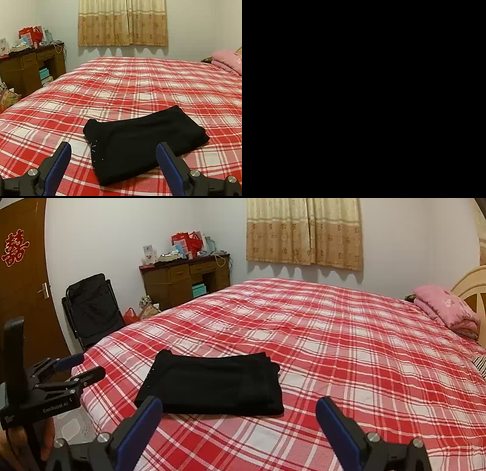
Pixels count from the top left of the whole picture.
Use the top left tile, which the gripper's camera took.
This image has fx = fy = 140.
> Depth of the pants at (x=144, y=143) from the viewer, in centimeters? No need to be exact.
30 centimeters
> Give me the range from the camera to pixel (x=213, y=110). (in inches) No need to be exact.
19 inches
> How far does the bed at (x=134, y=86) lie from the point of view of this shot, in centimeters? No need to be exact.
70 centimeters
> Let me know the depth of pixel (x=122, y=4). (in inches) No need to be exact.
77 inches
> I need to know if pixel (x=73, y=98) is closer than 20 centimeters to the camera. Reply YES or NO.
NO
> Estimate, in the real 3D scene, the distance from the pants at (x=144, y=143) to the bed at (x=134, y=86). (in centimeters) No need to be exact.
43 centimeters
